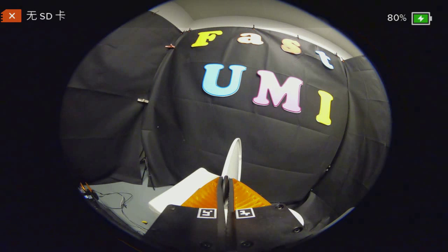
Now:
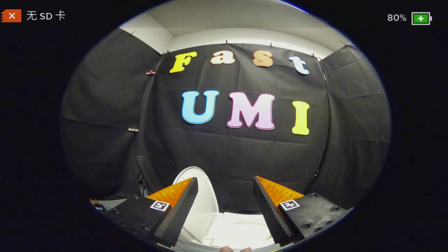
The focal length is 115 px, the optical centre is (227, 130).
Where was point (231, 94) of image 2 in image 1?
[259, 71]
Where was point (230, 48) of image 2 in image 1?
[257, 32]
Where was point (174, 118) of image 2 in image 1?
[192, 90]
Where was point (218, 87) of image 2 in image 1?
[245, 63]
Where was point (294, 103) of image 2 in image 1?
[319, 92]
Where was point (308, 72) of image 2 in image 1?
[332, 67]
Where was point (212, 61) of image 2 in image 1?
[239, 40]
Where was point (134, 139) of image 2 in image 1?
[143, 111]
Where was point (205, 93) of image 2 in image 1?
[231, 67]
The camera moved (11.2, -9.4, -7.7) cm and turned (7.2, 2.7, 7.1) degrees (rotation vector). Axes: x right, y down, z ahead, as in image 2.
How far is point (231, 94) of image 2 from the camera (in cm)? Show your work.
In image 1: (259, 71)
Lens distortion: too large to triangulate
Depth ≈ 85.9 cm
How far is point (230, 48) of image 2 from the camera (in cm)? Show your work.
In image 1: (257, 32)
Lens distortion: too large to triangulate
Depth ≈ 91.8 cm
